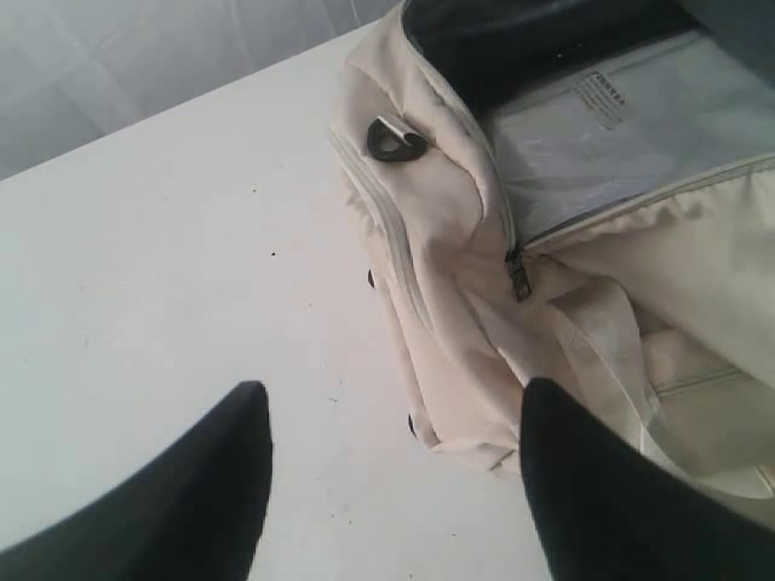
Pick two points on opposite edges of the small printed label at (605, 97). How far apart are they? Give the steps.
True size ~ 2.6 cm
Endpoints: (590, 110), (617, 88)
Size in pixels = sqrt((617 - 590)**2 + (110 - 88)**2) = 35 px
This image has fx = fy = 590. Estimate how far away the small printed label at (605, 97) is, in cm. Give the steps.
Depth = focal length * true size / size in pixels = 590 * 2.6 / 35 = 43.8 cm
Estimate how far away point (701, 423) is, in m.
0.304
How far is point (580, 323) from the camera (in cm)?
32.7
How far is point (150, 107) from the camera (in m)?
0.793
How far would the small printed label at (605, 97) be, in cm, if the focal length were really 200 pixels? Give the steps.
Depth = focal length * true size / size in pixels = 200 * 2.6 / 35 = 14.9 cm
